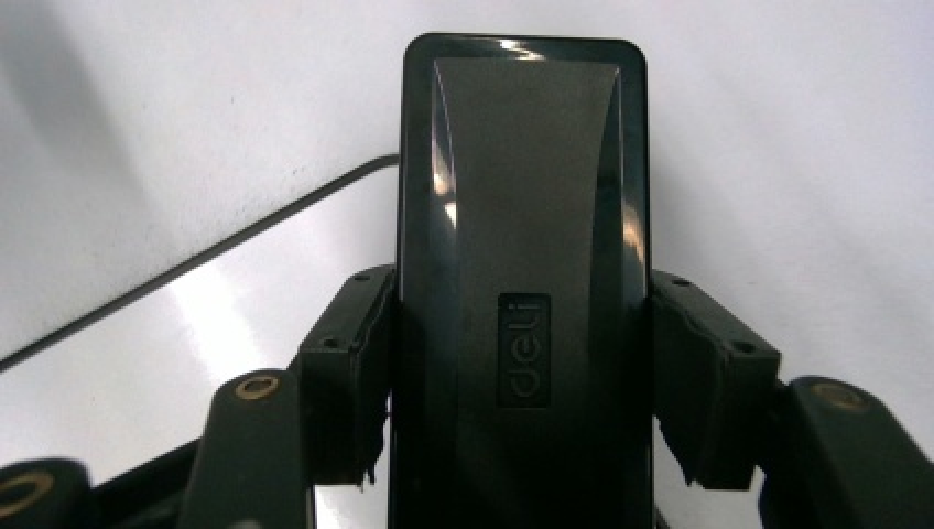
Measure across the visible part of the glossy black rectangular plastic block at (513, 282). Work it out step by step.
Real span ≈ 4.2 cm
Edges: (399, 282), (646, 282)
Span in the image = 646 - 399 = 247 px
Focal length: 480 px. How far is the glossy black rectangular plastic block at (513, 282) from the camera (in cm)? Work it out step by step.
Distance from the camera = focal length × real span / span in the image = 480 × 4.2 / 247 = 8.2 cm
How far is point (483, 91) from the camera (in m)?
0.082
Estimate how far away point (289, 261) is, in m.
0.137
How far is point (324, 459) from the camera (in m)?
0.065
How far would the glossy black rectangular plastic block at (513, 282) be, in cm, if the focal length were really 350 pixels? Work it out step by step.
Distance from the camera = focal length × real span / span in the image = 350 × 4.2 / 247 = 6.0 cm
